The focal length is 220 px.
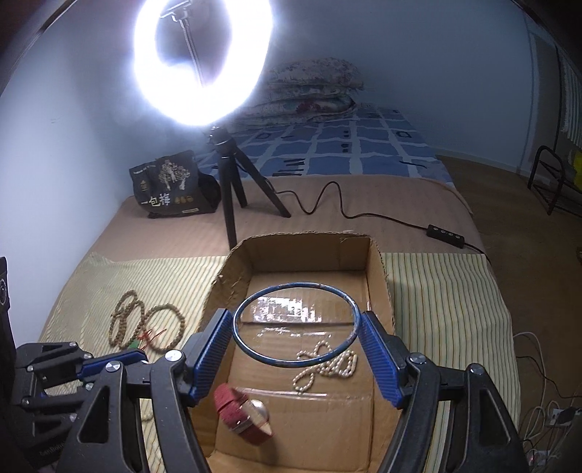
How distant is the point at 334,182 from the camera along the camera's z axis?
1.544 ft

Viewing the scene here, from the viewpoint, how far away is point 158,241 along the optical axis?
1.424ft

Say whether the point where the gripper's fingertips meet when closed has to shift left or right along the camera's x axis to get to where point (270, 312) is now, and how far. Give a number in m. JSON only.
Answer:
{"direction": "left", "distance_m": 0.028}

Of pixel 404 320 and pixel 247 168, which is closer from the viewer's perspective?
pixel 404 320

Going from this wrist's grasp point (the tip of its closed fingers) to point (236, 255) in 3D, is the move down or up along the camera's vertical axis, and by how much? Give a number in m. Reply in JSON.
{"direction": "up", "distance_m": 0.034}

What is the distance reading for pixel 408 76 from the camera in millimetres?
947

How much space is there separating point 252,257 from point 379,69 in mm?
1466

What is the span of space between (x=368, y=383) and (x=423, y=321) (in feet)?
0.319

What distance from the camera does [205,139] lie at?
39.72 inches

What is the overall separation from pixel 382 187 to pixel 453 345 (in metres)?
0.342

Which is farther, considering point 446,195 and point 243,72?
point 446,195

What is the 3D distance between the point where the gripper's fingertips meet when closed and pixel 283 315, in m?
0.135

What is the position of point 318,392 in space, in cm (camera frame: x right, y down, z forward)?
(2.5, 13.9, 19.2)

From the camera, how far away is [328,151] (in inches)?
25.55

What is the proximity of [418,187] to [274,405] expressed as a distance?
47.5 centimetres

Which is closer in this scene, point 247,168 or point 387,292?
point 387,292

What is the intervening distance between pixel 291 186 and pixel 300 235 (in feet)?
0.828

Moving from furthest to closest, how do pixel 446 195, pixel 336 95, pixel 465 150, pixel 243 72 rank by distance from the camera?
pixel 465 150, pixel 336 95, pixel 446 195, pixel 243 72

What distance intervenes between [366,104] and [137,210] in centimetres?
140.7

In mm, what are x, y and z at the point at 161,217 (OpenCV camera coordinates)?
(-344, -95, 510)

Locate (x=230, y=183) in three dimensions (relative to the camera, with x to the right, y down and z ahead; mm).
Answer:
(-99, -109, 332)

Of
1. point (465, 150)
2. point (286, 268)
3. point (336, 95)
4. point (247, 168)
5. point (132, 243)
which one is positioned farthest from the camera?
point (465, 150)

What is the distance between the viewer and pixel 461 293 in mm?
230

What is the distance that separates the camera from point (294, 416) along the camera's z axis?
0.176 m

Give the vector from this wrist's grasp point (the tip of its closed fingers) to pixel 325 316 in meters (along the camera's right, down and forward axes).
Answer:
(0.036, 0.036, 0.119)

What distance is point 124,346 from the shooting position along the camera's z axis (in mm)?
252

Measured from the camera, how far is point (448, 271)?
0.847 ft
